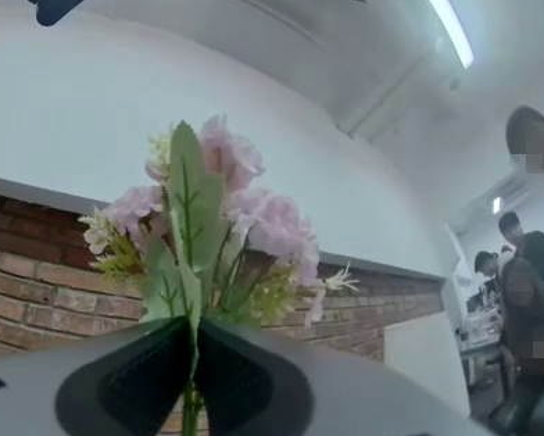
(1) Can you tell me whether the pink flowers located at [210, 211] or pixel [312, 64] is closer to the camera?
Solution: the pink flowers located at [210, 211]
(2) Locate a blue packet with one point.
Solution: not in view
